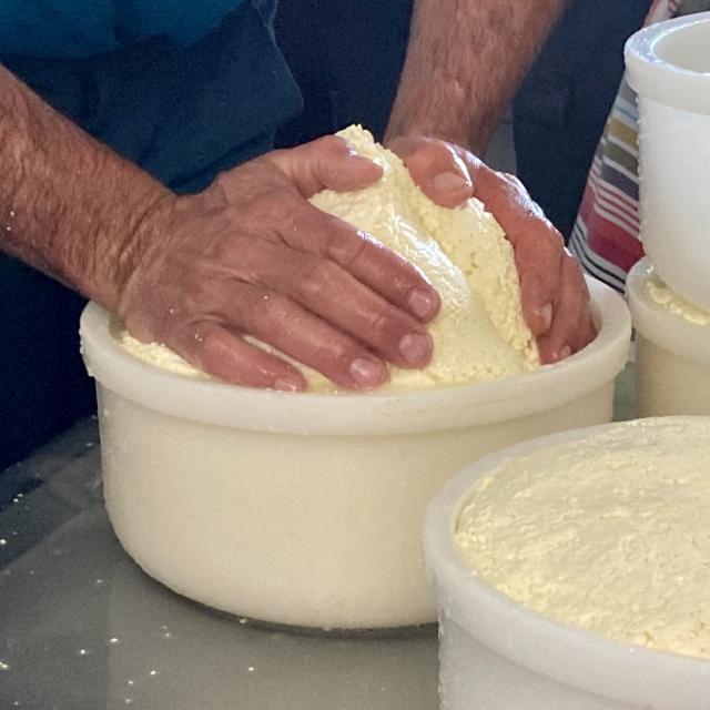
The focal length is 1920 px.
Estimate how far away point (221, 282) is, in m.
1.12
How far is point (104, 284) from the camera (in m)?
1.18
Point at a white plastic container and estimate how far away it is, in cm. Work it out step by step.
Position in the image: (312, 475)
Endpoints: (108, 510), (609, 417)
Span in the image = √((609 − 108)² + (510 − 417)²) = 510 px
Physical span ≈ 28.5 cm
Distance from the camera = focal length × physical span / span in the image = 1920 × 28.5 / 510 = 107.3 cm
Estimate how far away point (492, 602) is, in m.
0.87
